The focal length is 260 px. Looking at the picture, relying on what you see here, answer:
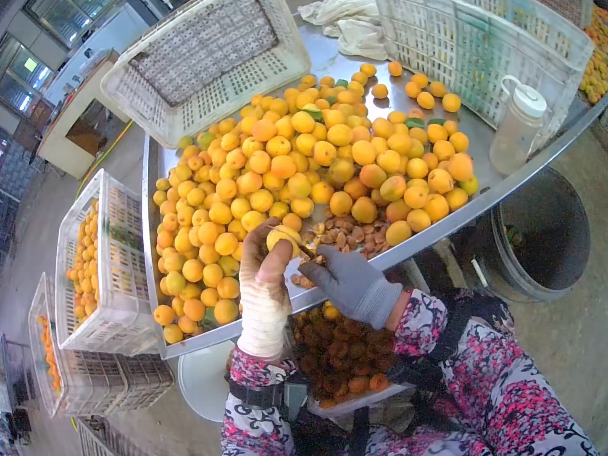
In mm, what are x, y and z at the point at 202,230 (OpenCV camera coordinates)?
(-187, 4, 452)

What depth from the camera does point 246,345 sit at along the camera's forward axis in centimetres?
28.4

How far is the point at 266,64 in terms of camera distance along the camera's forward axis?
72.8 cm

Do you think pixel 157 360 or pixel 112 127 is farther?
pixel 112 127

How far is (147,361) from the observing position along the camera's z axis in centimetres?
76.2

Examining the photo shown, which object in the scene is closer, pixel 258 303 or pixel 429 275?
pixel 258 303

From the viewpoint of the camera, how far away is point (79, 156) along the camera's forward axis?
168.0 cm

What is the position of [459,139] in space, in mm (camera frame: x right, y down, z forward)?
(309, -173, 419)

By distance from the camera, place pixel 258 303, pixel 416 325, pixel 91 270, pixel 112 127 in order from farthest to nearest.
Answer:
pixel 112 127
pixel 91 270
pixel 258 303
pixel 416 325

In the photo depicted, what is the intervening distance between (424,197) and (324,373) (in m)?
0.430

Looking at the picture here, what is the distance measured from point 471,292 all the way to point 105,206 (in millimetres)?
1079

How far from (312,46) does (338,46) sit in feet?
0.284

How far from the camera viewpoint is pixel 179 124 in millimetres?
748

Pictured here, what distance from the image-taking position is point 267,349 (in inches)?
11.27

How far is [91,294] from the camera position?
20.73 inches

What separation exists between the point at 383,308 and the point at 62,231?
3.365ft

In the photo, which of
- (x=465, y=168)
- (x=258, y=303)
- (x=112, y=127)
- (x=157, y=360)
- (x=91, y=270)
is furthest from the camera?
(x=112, y=127)

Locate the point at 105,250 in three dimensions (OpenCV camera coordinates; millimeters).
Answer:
(-482, 53, 488)

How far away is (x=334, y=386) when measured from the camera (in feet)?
1.632

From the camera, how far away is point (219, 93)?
74.0cm

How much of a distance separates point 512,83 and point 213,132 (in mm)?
725

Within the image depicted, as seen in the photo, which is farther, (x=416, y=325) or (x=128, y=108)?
(x=128, y=108)

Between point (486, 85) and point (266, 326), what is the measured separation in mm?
611
